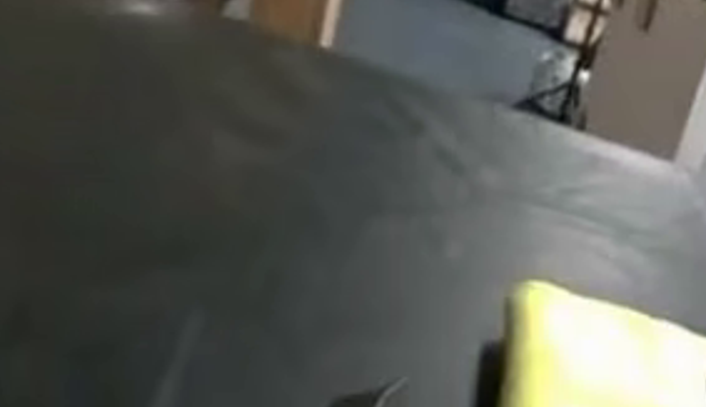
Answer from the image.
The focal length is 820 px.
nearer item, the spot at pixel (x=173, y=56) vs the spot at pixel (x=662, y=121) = spot at pixel (x=173, y=56)
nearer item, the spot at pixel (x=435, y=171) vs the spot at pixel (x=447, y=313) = spot at pixel (x=447, y=313)
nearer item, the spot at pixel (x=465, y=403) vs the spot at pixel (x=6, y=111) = spot at pixel (x=465, y=403)
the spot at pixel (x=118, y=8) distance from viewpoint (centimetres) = 57.3
